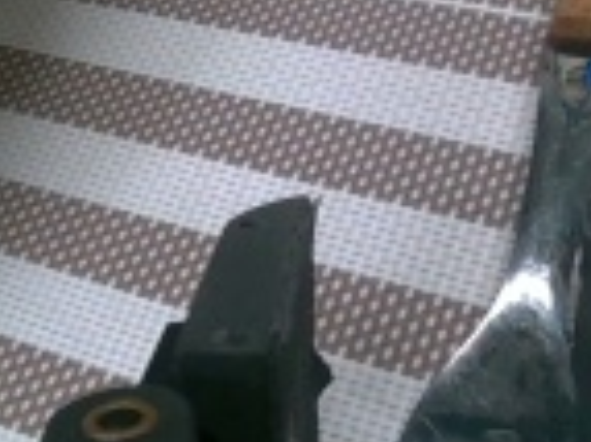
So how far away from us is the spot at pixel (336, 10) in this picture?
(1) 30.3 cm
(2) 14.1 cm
2
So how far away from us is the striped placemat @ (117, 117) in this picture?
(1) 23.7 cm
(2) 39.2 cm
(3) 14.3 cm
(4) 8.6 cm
3
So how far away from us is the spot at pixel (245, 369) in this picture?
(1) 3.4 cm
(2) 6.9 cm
2
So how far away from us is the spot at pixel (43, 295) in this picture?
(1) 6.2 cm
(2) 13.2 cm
2
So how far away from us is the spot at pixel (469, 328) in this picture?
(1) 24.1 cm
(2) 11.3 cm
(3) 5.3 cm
2
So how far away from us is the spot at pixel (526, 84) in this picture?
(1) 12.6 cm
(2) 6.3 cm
1
